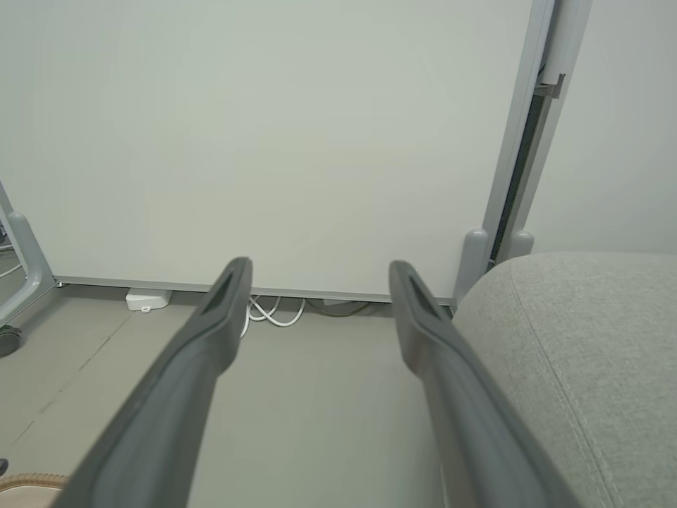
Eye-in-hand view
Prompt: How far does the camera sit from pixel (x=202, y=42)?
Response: The camera is 51.2 centimeters from pixel (x=202, y=42).

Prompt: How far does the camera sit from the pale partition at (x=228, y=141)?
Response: The camera is 59.0 centimeters from the pale partition at (x=228, y=141).

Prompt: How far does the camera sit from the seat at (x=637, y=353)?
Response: The camera is 23.9 centimeters from the seat at (x=637, y=353).

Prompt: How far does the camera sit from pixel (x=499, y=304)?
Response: The camera is 34.5 centimeters from pixel (x=499, y=304).

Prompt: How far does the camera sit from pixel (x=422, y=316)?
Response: The camera is 8.5 centimeters from pixel (x=422, y=316).

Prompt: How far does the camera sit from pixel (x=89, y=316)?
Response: The camera is 77.5 centimeters from pixel (x=89, y=316).

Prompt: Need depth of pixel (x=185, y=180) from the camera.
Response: 63.2 centimeters from the camera.

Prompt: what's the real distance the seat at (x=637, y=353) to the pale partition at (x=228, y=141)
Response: Estimated: 59.4 centimeters.

